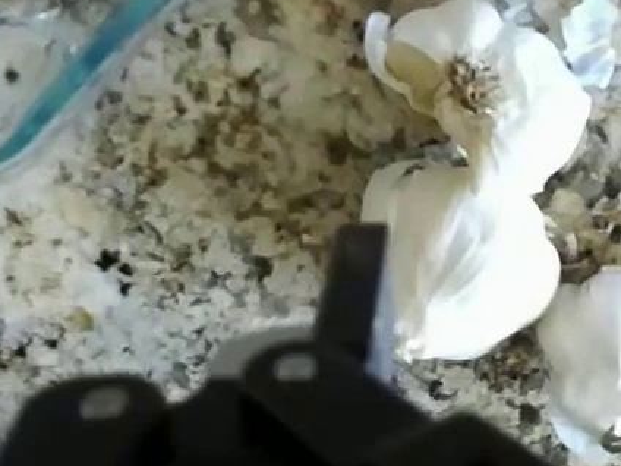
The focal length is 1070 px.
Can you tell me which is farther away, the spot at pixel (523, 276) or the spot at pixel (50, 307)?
The spot at pixel (50, 307).
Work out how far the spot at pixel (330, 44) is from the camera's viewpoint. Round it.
30 centimeters.
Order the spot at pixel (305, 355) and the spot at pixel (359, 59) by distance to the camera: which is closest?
The spot at pixel (305, 355).
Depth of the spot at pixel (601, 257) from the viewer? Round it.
32 centimeters.
